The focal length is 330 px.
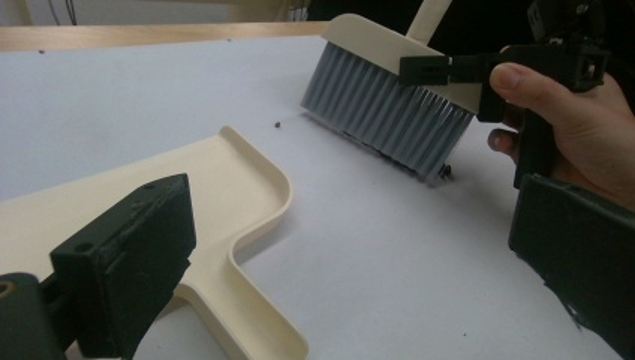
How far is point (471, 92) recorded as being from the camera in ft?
0.852

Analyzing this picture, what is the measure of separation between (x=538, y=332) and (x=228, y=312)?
201 millimetres

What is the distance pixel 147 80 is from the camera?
312 millimetres

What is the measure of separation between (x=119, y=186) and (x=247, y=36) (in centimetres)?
37.1

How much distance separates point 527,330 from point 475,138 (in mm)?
253

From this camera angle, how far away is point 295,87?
381mm

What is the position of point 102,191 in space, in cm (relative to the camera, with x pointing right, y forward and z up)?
(-13.6, 20.5, -0.7)

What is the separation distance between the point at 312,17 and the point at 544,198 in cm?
167.0

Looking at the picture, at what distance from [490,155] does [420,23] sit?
7.62 inches

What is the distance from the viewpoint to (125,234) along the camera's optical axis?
0.061 metres

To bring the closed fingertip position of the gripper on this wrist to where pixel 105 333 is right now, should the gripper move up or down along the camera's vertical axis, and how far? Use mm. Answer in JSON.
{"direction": "down", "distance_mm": 26}

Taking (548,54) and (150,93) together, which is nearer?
(548,54)

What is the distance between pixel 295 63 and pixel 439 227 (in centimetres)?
28.6

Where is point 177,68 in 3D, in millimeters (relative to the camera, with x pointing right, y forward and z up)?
(-149, 343, 119)

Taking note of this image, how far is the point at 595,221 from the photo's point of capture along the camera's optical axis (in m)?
0.067

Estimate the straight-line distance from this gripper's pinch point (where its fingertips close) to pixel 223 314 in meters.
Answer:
0.106

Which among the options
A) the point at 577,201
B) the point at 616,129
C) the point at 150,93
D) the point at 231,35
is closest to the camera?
the point at 577,201

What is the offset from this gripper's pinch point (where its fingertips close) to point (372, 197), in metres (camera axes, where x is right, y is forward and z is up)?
(0.036, 0.160, -0.012)

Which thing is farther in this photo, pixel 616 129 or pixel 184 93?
pixel 184 93

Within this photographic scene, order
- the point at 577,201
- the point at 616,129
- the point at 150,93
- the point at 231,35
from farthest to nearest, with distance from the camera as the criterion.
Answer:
1. the point at 231,35
2. the point at 150,93
3. the point at 616,129
4. the point at 577,201

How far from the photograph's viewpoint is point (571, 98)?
0.699 feet

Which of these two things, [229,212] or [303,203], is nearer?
[229,212]

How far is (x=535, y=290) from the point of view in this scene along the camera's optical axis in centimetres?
24.1

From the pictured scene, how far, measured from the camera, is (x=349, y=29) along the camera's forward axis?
0.290 metres

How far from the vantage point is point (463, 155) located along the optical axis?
365 mm

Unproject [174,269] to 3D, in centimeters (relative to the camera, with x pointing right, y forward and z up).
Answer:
(-3.4, 7.7, -2.1)

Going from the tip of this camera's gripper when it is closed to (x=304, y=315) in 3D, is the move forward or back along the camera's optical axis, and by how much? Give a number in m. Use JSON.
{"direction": "forward", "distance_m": 0.070}
